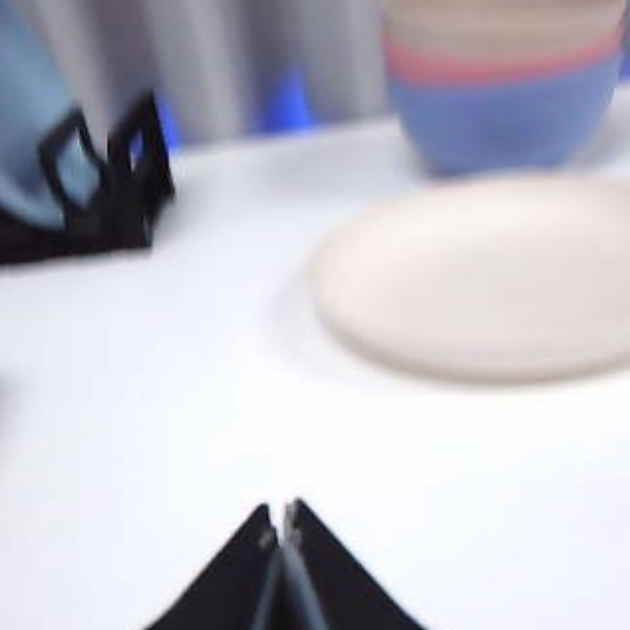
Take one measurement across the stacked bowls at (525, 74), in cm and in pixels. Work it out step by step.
Real span ≈ 14.1 cm
Edge pixels: (386, 74), (619, 74)
Span in the image = 619 - 386 = 233 px
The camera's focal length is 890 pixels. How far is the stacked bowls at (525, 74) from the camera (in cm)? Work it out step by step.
Depth = focal length * real span / span in the image = 890 * 14.1 / 233 = 53.9 cm
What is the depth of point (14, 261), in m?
0.59
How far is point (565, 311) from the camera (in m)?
0.42
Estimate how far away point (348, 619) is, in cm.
9.4
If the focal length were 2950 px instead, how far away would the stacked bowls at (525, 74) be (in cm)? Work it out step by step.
Depth = focal length * real span / span in the image = 2950 * 14.1 / 233 = 178.5 cm
